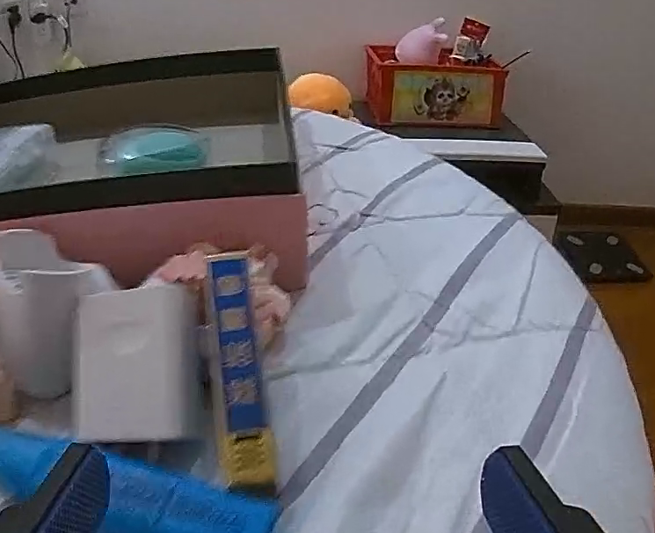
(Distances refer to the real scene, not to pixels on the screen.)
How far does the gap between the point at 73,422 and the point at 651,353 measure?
1.41m

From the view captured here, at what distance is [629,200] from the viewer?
1720 millimetres

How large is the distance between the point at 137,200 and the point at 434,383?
13.4cm

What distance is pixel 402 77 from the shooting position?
3.978 ft

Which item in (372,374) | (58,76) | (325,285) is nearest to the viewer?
(372,374)

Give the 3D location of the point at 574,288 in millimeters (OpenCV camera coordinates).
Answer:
(119, 9, 242)

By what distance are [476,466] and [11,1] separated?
1552 mm

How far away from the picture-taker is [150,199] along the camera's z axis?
20.8 cm

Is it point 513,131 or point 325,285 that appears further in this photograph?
point 513,131

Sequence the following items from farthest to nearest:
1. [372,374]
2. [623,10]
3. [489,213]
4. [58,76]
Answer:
1. [623,10]
2. [58,76]
3. [489,213]
4. [372,374]

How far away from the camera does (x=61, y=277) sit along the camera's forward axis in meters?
0.17

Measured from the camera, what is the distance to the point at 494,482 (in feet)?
0.35

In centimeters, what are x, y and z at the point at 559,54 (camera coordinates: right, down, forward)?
(68.9, -63.4, 141.6)

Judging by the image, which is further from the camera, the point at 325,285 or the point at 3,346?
the point at 325,285

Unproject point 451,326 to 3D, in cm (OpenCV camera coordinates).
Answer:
(5.0, 2.4, 21.5)

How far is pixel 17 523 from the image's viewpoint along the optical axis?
7.3cm

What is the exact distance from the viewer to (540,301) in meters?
0.23

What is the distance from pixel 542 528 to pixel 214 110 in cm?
38.5

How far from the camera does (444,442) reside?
16.7 cm

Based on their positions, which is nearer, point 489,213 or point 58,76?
point 489,213

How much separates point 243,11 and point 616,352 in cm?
132.5

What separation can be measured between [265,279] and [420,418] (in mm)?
82

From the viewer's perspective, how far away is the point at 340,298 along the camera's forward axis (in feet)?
0.76
